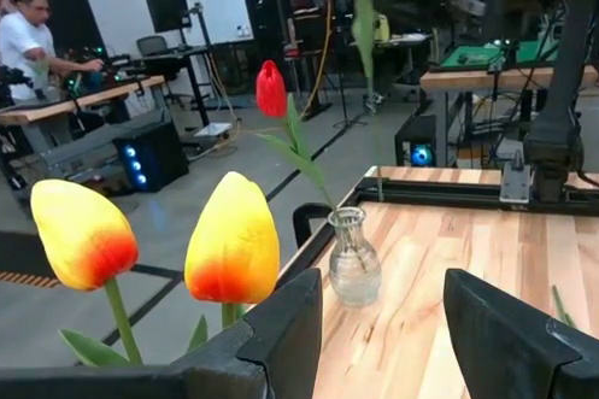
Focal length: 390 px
Centering the tool tip on the flower located at x=84, y=230 calls for a sideways translation of 108 millimeters left.
To be level with the flower located at x=84, y=230, the gripper must still advance 37 millimeters.
